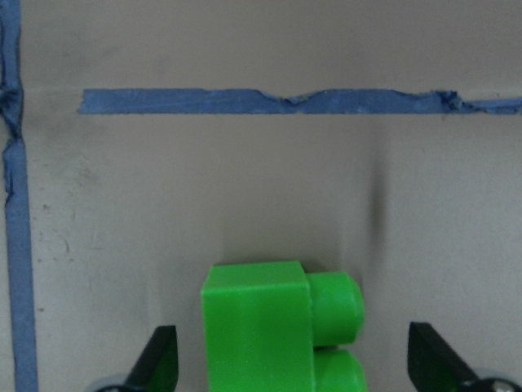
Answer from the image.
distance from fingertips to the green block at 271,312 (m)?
Approximately 0.036 m
